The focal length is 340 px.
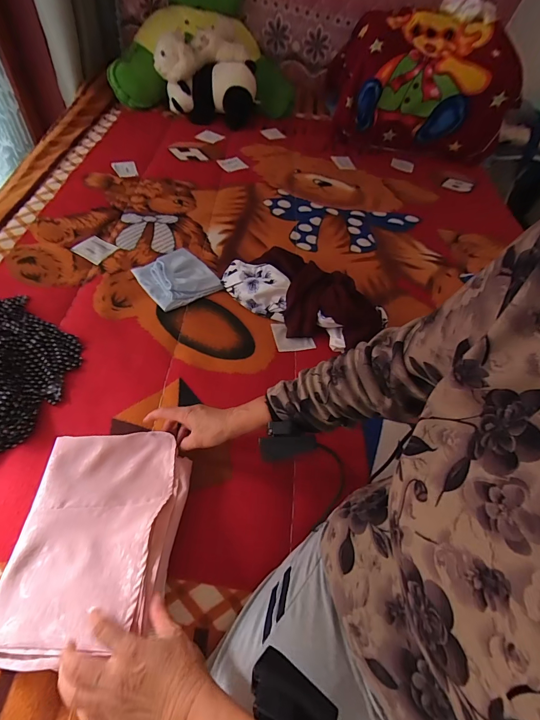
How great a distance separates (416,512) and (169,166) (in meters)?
1.160

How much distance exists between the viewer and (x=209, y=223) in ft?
2.930

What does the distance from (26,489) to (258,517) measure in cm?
33.3

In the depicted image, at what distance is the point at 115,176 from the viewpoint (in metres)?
0.954

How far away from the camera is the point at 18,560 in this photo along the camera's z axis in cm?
39.2

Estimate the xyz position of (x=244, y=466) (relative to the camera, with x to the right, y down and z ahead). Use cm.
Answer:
(-4.1, 16.5, 53.2)

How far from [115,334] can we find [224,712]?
1.859ft

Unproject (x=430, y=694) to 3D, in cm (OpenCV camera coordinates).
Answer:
(12.2, 25.6, 26.9)

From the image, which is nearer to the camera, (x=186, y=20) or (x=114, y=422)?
(x=114, y=422)

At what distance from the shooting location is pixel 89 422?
56.0cm

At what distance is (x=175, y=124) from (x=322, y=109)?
23.77 inches

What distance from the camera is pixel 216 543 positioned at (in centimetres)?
47.7

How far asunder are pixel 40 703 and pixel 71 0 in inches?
65.14

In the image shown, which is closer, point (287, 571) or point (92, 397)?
point (287, 571)

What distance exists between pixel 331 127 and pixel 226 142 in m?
0.457

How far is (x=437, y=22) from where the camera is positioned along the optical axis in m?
1.101

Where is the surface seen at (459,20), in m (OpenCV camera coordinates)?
(0.605, -1.093, 1.138)

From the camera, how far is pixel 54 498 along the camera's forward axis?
0.435m

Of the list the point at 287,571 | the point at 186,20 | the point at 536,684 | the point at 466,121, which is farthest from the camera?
the point at 466,121

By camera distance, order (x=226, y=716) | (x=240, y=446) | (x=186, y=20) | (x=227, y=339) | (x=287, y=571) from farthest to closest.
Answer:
(x=186, y=20) > (x=227, y=339) > (x=240, y=446) > (x=287, y=571) > (x=226, y=716)

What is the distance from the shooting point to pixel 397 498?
0.272 meters

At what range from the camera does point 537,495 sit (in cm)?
18.7

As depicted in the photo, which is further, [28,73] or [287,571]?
[28,73]
